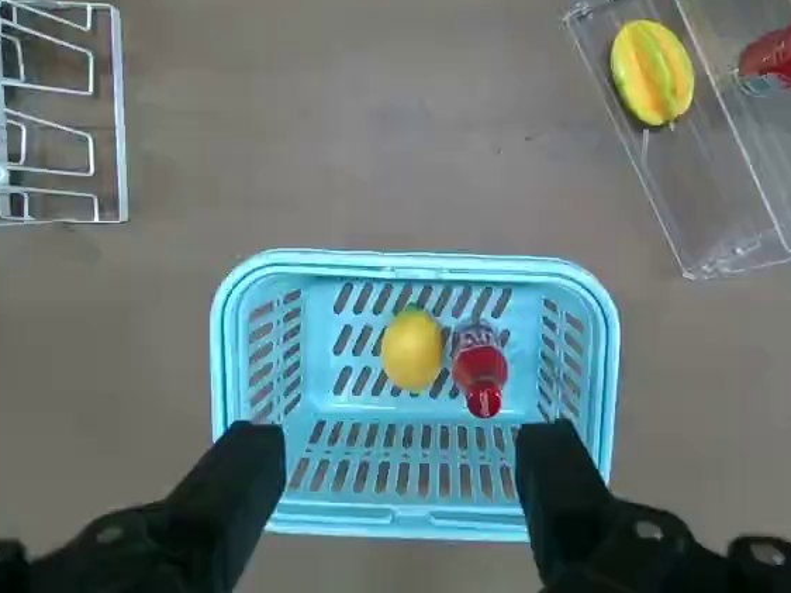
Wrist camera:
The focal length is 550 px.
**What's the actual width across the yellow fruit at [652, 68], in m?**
About 0.072 metres.

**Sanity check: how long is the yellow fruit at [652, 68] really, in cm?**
I'd say 10.2 centimetres.

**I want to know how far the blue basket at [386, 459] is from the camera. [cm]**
The camera is 52.8 centimetres from the blue basket at [386, 459].

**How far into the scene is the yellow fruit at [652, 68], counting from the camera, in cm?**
51.3 centimetres.

